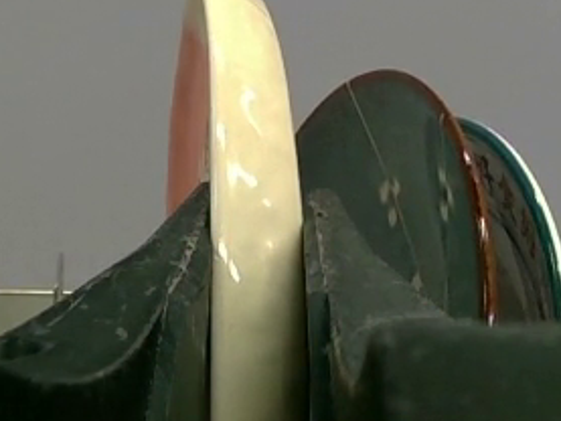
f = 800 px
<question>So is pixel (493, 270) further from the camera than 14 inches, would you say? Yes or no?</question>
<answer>No</answer>
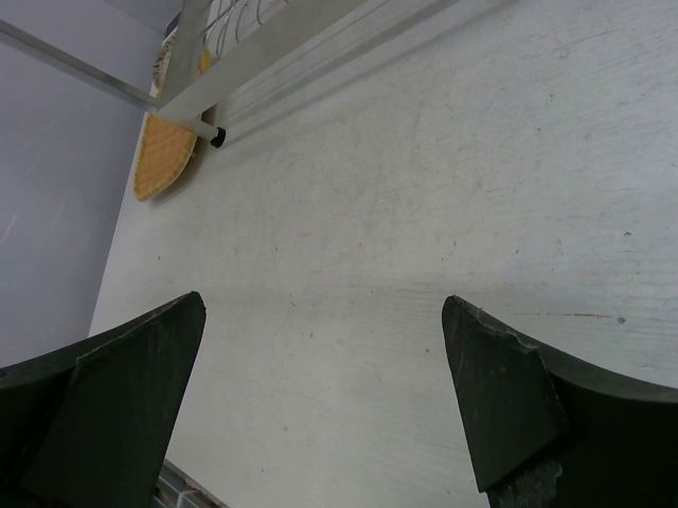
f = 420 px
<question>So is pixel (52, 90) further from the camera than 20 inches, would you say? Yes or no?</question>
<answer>Yes</answer>
